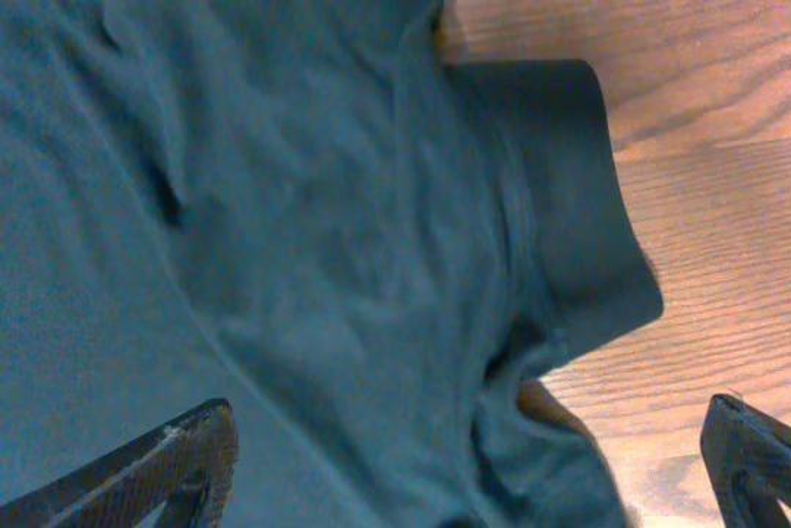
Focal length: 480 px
Is the gripper lined up with the black garment seen at <317, 235> to within 50 millimeters? Write 1 for yes and 0 for no. 0
Along the line the hand is pointing, how far ahead of the fingertips does the black garment seen at <317, 235> lie? A rough figure will do. 185 millimeters
